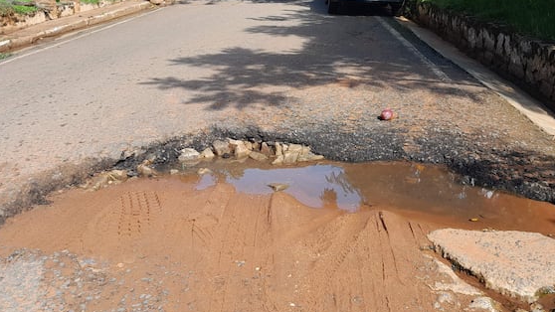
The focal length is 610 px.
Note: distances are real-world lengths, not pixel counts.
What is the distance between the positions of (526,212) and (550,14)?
15.8 feet

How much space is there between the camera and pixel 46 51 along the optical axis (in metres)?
10.6

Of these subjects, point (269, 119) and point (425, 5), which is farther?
point (425, 5)

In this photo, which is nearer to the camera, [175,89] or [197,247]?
[197,247]

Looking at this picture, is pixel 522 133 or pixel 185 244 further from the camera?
pixel 522 133

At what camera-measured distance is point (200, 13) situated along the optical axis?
15460 millimetres

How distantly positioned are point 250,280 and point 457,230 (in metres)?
1.32

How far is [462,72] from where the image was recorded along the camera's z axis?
7.59 m

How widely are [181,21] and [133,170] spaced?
9.82 meters

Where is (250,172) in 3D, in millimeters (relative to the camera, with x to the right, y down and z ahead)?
(-206, 124, 4611)

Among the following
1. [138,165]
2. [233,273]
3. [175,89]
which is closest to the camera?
[233,273]

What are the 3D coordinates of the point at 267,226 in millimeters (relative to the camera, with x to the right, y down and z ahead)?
(-61, 422, 3664)

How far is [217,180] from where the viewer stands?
4.46 meters

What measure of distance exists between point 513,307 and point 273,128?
9.72 feet

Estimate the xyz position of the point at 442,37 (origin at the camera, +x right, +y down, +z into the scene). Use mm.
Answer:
(3034, -2191, 10984)

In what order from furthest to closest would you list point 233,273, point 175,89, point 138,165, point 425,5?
point 425,5, point 175,89, point 138,165, point 233,273

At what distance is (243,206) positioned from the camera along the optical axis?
3.98 meters

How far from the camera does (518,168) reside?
442cm

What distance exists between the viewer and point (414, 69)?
7.70 meters

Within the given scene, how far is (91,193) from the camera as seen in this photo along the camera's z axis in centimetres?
422

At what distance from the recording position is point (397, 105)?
234 inches

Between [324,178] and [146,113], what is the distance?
219cm

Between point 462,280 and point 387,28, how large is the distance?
30.7 feet
